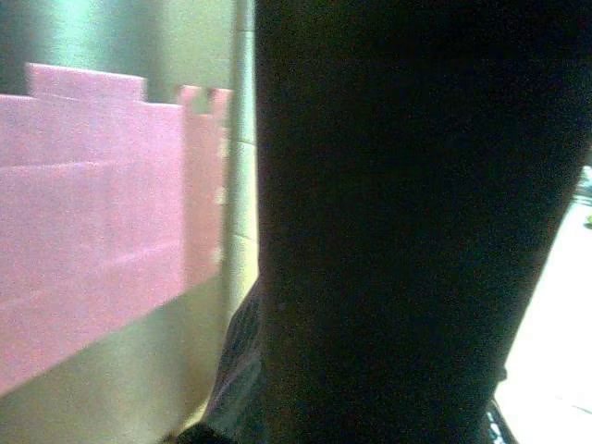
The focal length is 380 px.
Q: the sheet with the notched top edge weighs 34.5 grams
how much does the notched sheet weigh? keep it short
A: 34.5 grams
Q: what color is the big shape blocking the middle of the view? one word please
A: black
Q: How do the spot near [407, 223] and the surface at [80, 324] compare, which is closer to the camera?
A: spot near [407, 223]
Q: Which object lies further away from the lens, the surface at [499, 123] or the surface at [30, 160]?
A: surface at [30, 160]
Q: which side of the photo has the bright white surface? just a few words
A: the right side
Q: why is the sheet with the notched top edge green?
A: it's not green, it's pink
